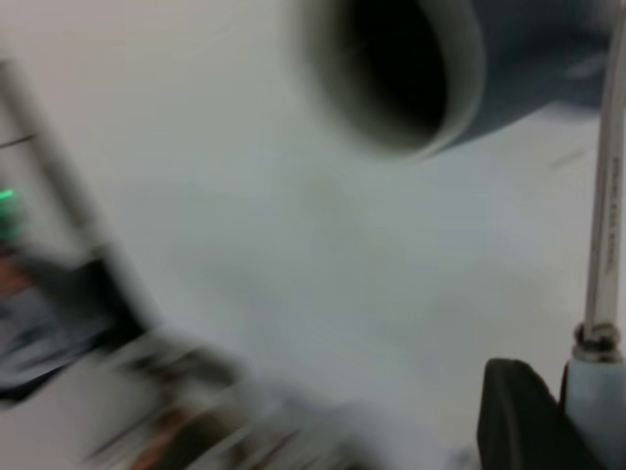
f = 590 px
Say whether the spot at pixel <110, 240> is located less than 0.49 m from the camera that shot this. no
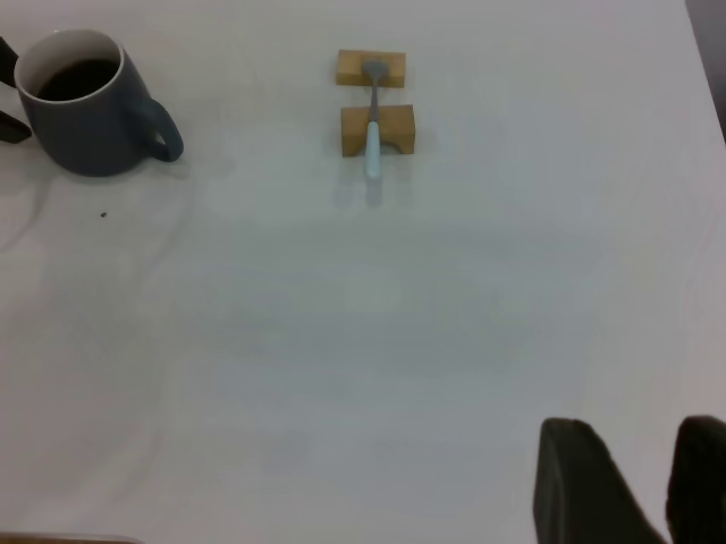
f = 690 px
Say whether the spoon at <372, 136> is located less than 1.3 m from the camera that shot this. yes
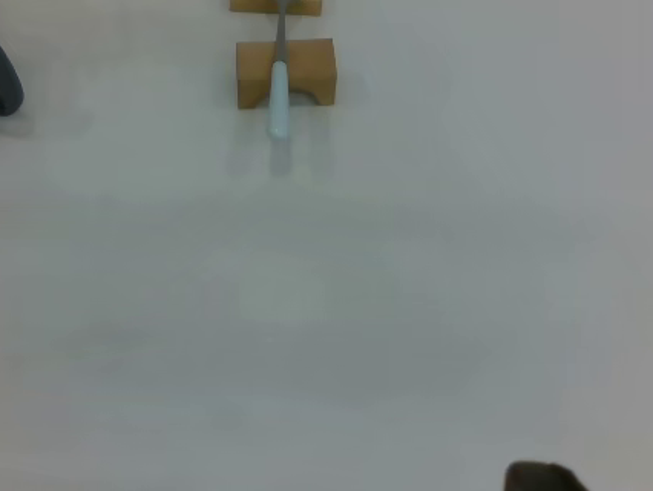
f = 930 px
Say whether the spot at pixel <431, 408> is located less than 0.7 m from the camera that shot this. yes
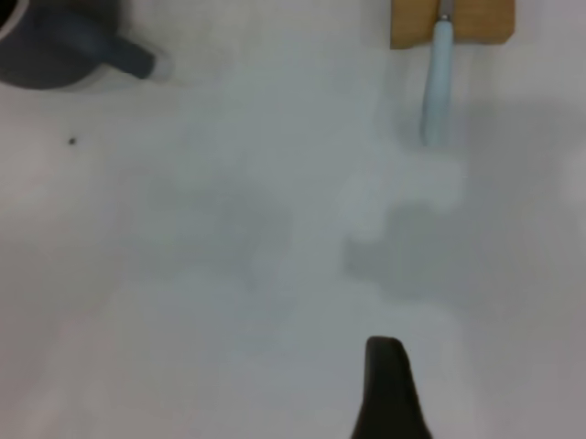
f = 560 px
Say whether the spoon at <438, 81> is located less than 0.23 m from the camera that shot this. no
